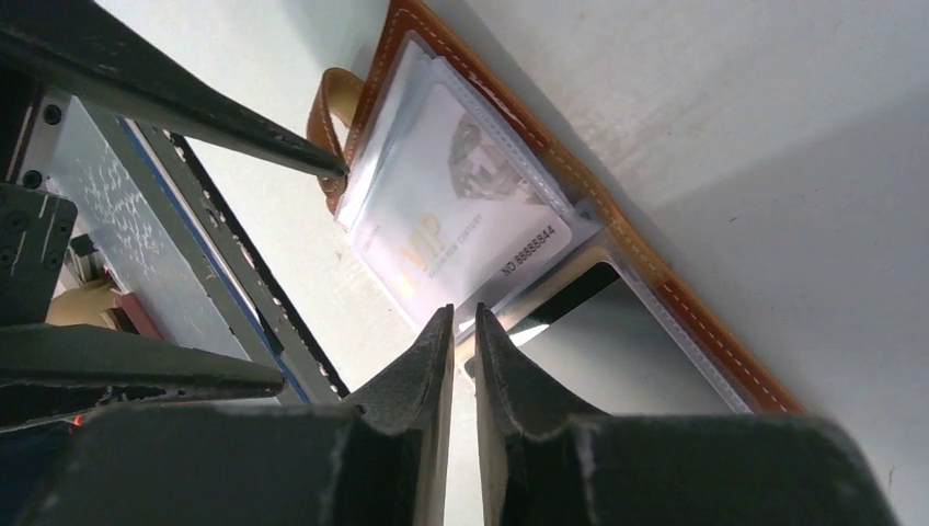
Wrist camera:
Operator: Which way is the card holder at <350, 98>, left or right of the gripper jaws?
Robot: left
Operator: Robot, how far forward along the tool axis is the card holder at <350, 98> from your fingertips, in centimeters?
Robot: 5.4 centimeters
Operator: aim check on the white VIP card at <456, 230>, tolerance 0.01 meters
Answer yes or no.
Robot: no
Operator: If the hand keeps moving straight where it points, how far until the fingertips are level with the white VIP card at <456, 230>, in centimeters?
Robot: 1.6 centimeters
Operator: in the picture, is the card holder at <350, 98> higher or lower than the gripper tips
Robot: higher
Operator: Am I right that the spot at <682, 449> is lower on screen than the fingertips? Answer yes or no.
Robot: yes
